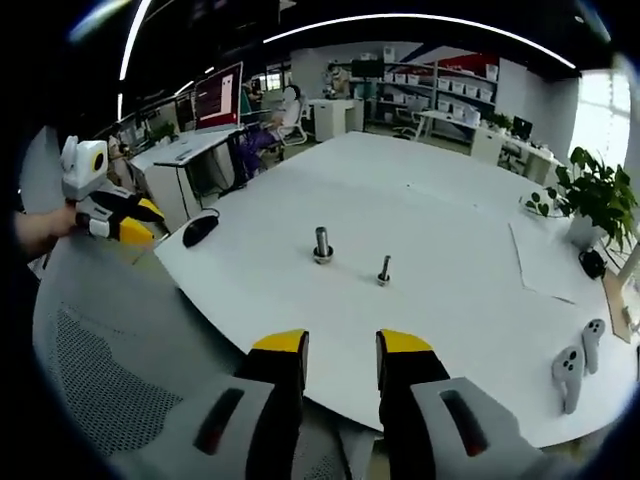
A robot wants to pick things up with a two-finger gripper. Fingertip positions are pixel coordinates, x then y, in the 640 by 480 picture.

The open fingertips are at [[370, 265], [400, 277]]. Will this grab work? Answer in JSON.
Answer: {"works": true}

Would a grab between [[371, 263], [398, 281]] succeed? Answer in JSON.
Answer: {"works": true}

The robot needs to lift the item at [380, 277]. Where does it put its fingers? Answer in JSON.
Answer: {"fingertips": [[369, 268], [400, 274]]}

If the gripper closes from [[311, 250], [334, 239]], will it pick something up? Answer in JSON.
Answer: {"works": true}

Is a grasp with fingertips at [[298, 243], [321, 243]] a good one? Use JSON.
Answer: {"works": false, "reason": "finger_hits_object"}

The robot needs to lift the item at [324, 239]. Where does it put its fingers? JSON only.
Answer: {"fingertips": [[310, 235], [335, 251]]}

